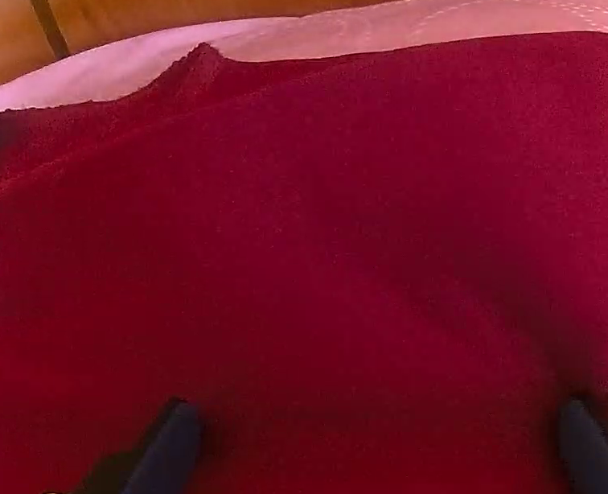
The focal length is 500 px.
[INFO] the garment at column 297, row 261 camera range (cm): 12.7
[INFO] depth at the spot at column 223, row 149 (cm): 14.4
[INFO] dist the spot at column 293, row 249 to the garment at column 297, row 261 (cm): 0.3
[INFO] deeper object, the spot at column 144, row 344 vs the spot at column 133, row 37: spot at column 133, row 37
